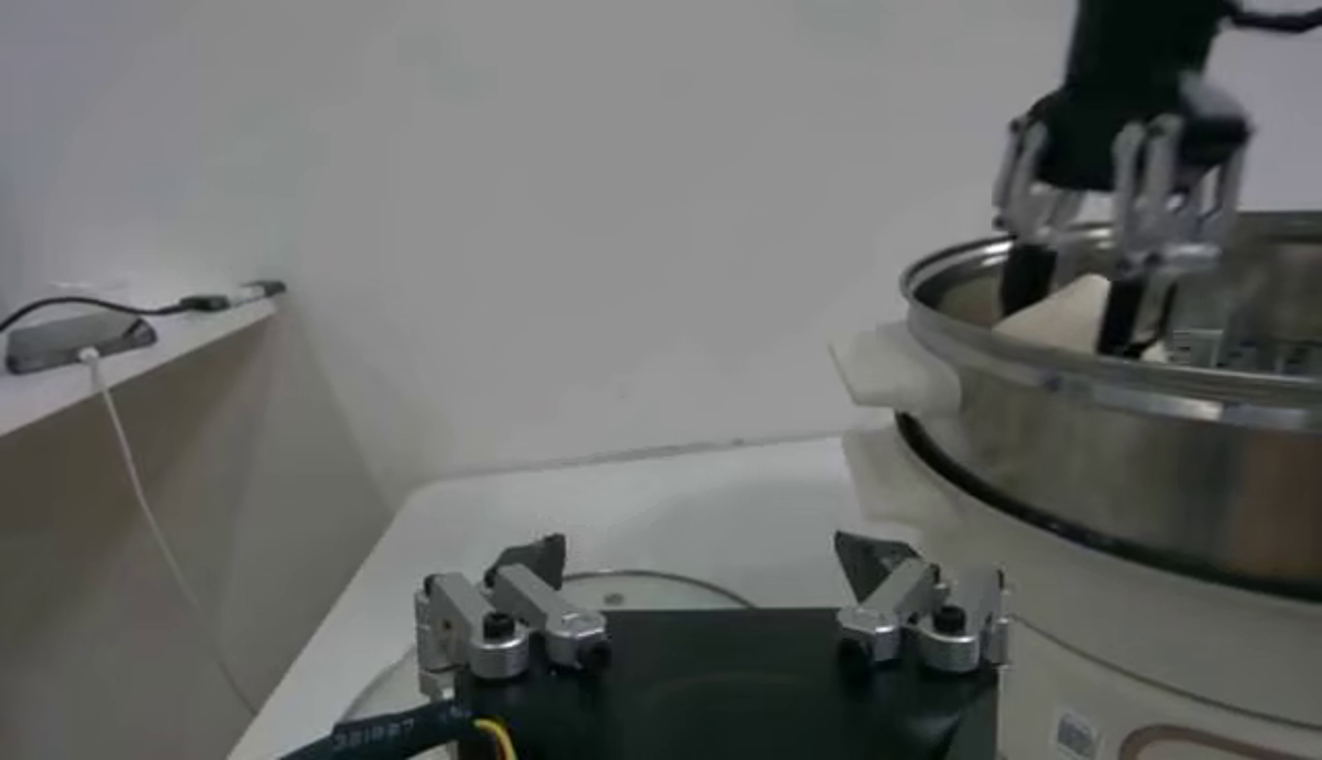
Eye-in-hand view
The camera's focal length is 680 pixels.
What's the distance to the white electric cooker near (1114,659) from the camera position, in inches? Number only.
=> 10.3
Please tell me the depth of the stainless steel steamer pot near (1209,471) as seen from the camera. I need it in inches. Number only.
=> 8.4
